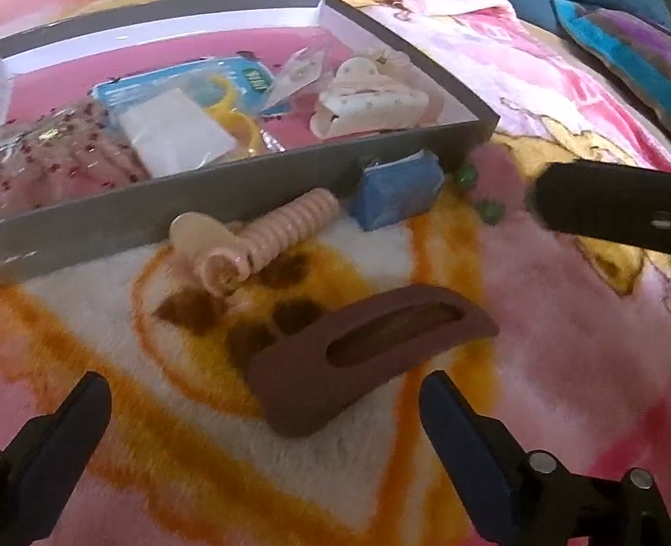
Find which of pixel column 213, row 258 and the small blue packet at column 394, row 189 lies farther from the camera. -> The small blue packet at column 394, row 189
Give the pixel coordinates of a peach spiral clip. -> column 256, row 239
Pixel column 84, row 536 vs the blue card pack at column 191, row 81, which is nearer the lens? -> Pixel column 84, row 536
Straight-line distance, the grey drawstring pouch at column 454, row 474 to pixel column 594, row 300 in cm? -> There isn't a grey drawstring pouch in this view.
